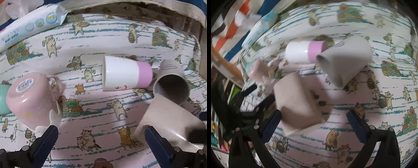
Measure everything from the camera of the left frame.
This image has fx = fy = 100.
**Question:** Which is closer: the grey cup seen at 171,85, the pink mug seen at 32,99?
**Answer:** The pink mug, by the look of it.

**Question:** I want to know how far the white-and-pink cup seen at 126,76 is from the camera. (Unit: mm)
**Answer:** 205 millimeters, roughly.

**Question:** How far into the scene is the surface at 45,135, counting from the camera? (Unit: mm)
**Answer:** The camera is 77 millimeters from the surface at 45,135.

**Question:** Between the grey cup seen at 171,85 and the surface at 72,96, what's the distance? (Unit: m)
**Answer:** approx 0.269 meters

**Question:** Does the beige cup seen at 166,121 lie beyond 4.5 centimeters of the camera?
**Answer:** Yes

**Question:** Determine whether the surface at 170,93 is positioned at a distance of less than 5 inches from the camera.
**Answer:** No

